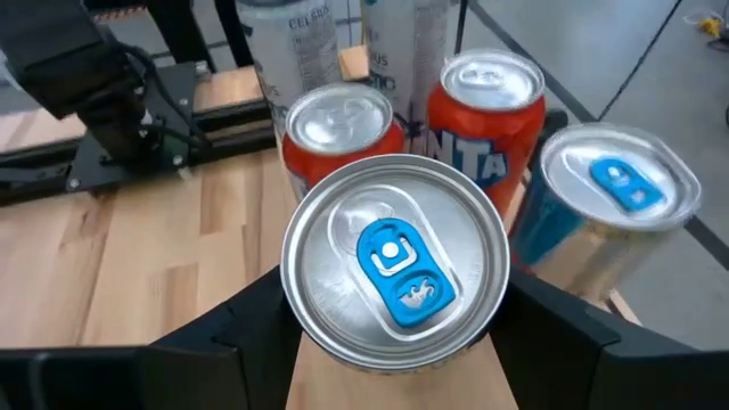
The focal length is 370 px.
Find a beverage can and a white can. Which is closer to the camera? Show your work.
Beverage can: at (395, 256), depth ≈ 8.5 cm
White can: at (289, 29), depth ≈ 20.6 cm
Depths: 8.5 < 20.6
Closer to the camera: beverage can
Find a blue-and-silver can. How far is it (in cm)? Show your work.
Location: (613, 194)
Opposite edges: (540, 153), (643, 257)
Size in the image = √((643 − 540)² + (257 − 153)²) = 146 px
Physical size ≈ 5.4 cm
Depth = focal length × physical size ÷ size in the image = 370 × 5.4 ÷ 146 = 13.7 cm
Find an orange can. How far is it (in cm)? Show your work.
Location: (343, 130)
Opposite edges: (282, 156), (389, 105)
Size in the image = √((389 − 282)² + (156 − 105)²) = 119 px
Physical size ≈ 6.0 cm
Depth = focal length × physical size ÷ size in the image = 370 × 6.0 ÷ 119 = 18.7 cm
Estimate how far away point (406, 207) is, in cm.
9.2
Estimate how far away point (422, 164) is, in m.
0.094
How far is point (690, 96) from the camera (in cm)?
171.7
